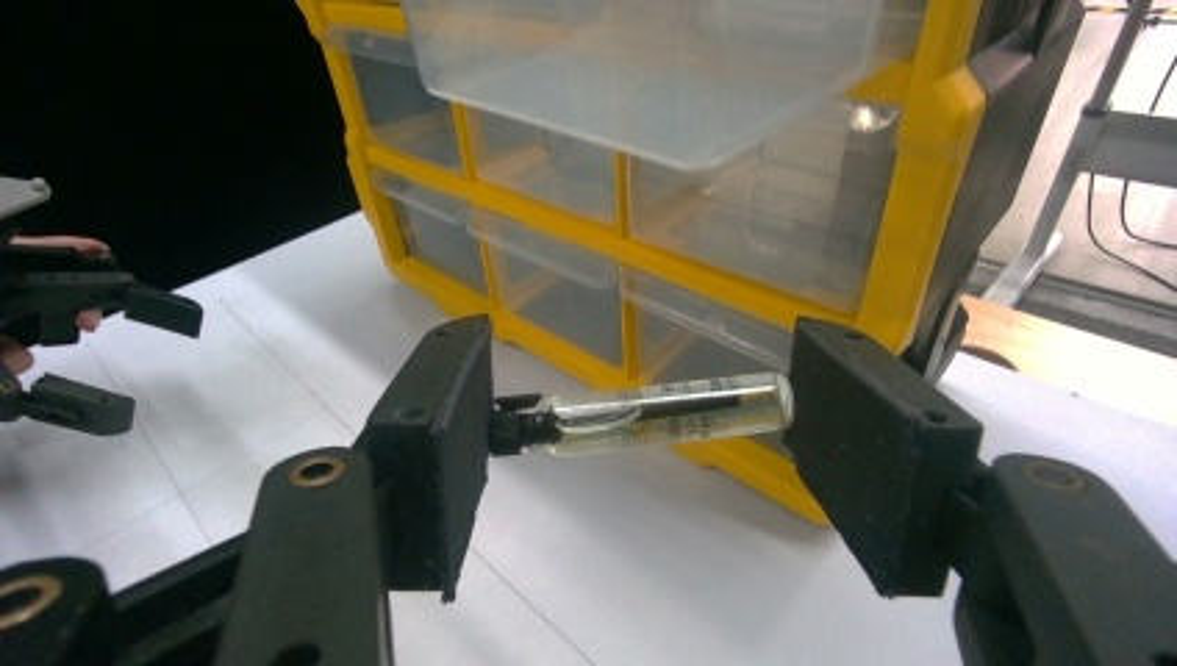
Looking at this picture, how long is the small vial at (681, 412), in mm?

Looks like 35 mm.

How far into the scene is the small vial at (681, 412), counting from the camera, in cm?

Around 8.3 cm.

